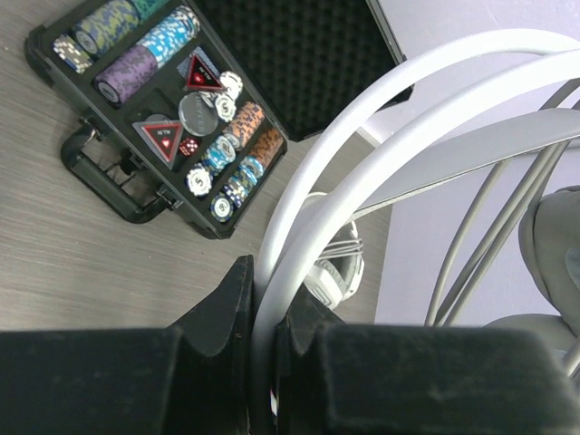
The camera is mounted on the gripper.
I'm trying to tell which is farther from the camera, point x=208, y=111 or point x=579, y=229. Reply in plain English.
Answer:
Point x=208, y=111, I'd say.
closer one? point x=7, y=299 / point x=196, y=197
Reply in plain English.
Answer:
That would be point x=7, y=299.
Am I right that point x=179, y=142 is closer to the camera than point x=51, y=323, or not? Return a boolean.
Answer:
False
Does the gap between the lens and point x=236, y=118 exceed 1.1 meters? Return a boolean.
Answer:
False
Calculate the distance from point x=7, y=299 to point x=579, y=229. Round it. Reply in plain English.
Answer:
Around 0.49 meters.
